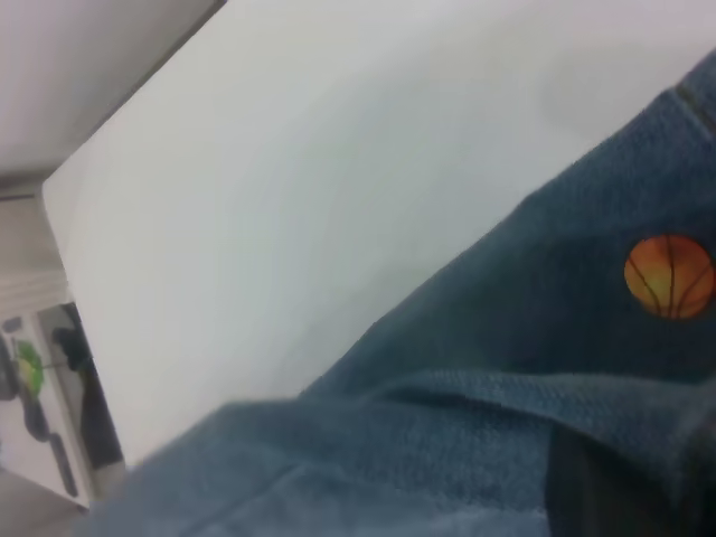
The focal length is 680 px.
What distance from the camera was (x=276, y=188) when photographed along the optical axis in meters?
0.390

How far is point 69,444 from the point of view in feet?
5.071

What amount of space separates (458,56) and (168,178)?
285mm

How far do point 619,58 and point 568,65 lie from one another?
1.8 centimetres

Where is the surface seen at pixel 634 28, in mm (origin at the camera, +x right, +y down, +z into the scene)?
(88, -77, 214)

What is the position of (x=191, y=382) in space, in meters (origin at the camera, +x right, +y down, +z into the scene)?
(-0.128, 0.086, 0.547)

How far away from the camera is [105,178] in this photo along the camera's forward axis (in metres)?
0.585

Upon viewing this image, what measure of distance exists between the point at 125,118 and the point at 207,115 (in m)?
0.129

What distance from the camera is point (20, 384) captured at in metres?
1.709

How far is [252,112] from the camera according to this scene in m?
0.390

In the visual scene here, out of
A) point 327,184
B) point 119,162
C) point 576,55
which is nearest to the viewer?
point 576,55

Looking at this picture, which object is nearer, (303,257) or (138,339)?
(303,257)

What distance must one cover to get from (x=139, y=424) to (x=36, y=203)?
0.335 metres

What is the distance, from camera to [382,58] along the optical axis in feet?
0.986

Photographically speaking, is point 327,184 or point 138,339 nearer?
point 327,184

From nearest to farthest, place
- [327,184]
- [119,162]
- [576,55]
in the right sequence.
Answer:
[576,55] → [327,184] → [119,162]

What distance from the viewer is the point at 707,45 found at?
7.83 inches

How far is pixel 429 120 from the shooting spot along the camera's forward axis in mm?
288

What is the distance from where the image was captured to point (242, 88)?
393mm

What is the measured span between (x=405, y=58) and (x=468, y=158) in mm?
52

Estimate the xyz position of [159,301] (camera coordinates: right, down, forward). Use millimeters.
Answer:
(-158, 22, 561)

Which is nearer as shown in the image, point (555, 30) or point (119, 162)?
point (555, 30)

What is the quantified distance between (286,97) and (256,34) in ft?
0.132
